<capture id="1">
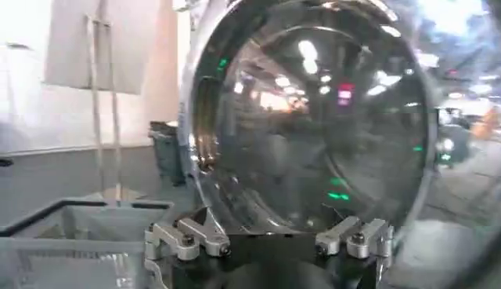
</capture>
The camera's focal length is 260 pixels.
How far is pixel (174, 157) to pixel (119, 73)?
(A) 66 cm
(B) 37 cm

A

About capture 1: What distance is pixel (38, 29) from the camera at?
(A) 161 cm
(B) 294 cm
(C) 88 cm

B

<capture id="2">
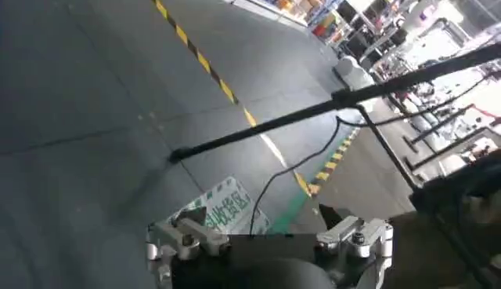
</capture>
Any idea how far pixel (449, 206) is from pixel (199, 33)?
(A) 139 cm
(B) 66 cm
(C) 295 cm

A

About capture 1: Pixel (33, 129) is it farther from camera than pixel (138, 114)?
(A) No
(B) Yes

A

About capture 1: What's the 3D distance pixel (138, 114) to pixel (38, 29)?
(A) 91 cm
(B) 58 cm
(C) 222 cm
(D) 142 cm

D

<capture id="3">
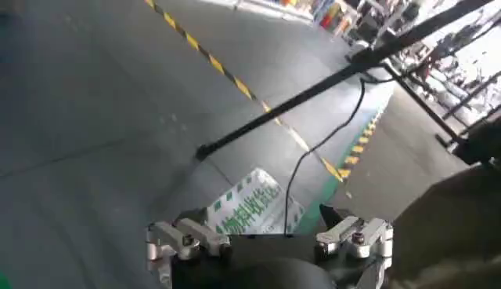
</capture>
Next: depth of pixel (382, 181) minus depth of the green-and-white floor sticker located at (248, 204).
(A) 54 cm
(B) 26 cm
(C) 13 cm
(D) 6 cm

A

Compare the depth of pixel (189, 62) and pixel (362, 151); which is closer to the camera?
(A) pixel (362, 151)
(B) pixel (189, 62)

B

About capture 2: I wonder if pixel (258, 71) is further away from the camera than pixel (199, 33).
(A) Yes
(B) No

A

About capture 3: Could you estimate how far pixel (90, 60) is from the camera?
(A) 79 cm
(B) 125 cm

A

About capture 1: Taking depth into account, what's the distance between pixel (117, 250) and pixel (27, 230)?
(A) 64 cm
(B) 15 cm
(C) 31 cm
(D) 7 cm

C

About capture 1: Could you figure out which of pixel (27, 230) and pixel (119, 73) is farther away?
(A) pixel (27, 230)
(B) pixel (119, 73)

B

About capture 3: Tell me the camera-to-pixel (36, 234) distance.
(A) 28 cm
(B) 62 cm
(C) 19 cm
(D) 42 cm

D

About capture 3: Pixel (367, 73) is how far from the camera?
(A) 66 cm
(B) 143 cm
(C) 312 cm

C

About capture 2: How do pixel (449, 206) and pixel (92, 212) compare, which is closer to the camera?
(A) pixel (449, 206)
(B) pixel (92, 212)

A

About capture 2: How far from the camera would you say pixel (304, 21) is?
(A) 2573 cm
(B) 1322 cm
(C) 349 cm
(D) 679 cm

C

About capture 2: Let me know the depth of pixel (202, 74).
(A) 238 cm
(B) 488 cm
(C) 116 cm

C

